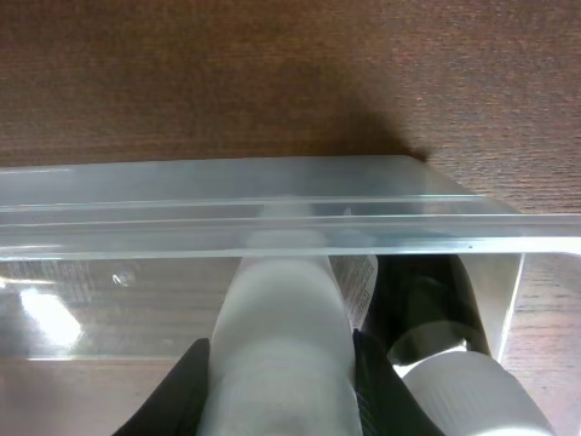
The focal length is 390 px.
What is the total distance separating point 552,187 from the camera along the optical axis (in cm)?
18.4

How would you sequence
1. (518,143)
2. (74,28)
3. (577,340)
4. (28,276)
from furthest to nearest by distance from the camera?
(577,340) > (28,276) > (518,143) > (74,28)

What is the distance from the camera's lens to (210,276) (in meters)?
0.198

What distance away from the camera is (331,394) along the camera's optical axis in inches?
2.94

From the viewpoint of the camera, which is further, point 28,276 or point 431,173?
point 28,276

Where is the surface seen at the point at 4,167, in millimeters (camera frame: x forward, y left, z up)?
(172, 134, 24)

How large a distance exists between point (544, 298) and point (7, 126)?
0.270 meters

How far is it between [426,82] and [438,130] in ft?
0.068

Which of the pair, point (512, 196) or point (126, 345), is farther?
point (126, 345)

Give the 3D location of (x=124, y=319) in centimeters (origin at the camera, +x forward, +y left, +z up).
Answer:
(20.7, 9.1, -5.5)

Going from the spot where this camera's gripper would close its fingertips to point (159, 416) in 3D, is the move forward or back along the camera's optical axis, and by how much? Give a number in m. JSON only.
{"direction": "back", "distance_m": 0.035}

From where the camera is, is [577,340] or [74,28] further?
[577,340]

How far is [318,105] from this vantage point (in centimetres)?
16.6

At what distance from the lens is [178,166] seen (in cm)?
17.1

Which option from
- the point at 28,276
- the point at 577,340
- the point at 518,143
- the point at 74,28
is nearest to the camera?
the point at 74,28

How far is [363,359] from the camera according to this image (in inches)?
3.20

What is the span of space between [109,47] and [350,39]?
0.320 feet

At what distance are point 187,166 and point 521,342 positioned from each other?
7.73 inches

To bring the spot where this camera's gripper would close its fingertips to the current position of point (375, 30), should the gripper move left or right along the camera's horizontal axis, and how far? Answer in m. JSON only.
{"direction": "right", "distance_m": 0.041}

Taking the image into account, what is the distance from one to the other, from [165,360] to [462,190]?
179 millimetres

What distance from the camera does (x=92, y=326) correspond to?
0.685 feet

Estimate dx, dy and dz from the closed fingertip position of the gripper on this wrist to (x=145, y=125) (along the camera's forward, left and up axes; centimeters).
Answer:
(7.3, 5.6, 7.5)

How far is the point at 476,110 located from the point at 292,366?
5.56 inches

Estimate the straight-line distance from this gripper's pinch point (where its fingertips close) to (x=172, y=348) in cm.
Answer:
14.0

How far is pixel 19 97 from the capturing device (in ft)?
0.527

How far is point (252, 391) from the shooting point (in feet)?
0.238

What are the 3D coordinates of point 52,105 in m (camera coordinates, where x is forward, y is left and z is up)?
(0.162, 0.104, 0.049)
